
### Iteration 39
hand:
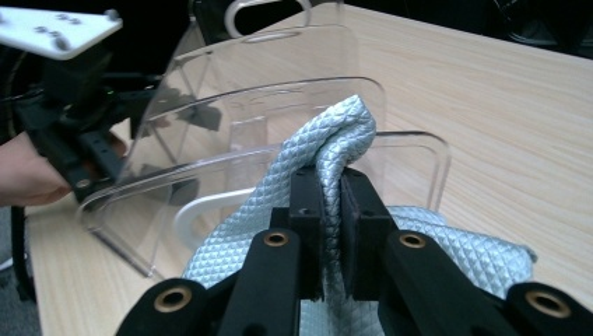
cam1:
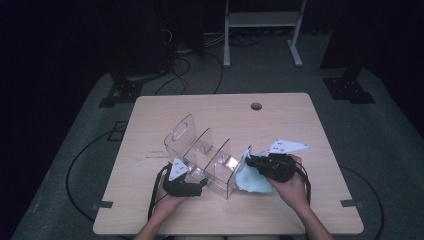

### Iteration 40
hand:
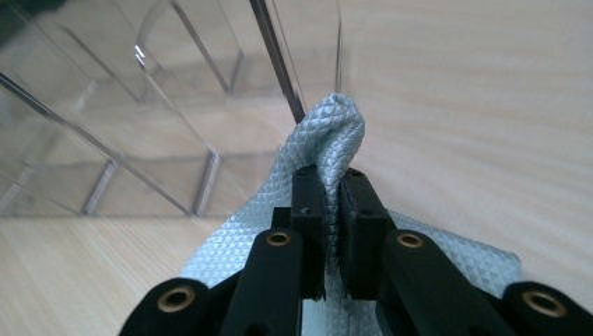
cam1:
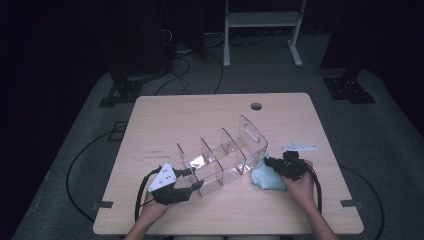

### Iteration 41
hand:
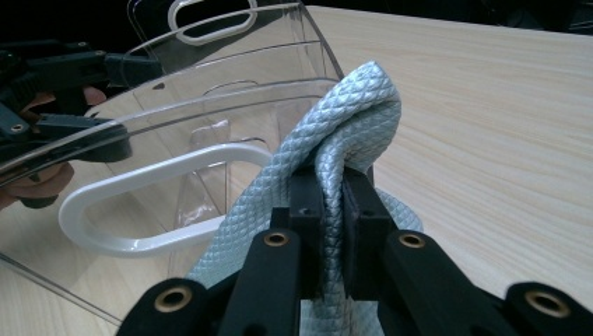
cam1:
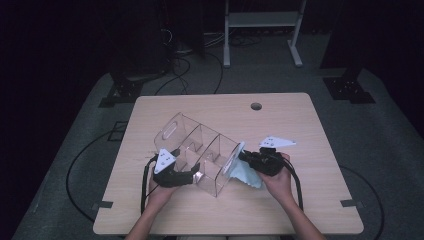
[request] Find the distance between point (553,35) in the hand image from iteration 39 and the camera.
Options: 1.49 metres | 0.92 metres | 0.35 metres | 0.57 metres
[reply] 1.49 metres
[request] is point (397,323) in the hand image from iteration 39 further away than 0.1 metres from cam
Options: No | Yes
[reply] No
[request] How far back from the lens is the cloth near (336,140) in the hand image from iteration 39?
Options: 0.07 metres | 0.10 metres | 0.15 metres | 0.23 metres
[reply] 0.10 metres
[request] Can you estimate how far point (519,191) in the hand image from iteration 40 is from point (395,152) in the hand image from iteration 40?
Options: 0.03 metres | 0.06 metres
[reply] 0.06 metres
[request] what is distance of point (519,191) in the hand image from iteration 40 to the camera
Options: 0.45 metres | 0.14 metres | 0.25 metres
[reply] 0.14 metres
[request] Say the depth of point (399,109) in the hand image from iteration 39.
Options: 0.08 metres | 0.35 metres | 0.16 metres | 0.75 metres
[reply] 0.35 metres
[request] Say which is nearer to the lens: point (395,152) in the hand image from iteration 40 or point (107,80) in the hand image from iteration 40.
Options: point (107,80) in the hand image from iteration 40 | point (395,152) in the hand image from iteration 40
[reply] point (395,152) in the hand image from iteration 40
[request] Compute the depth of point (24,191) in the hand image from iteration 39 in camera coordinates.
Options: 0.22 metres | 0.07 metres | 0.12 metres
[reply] 0.22 metres
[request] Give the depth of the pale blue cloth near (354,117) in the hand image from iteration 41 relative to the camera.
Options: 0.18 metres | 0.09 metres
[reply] 0.09 metres
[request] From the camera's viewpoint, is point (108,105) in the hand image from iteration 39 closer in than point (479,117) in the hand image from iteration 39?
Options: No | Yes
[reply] Yes
